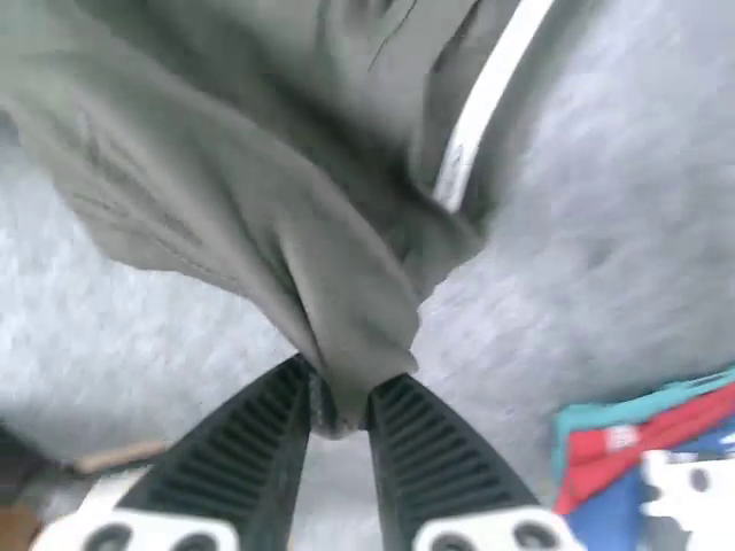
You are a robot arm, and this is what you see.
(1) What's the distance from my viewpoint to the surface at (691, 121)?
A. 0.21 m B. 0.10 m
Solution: A
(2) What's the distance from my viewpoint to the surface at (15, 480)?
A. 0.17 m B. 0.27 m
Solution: B
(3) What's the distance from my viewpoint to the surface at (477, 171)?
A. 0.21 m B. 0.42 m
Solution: A
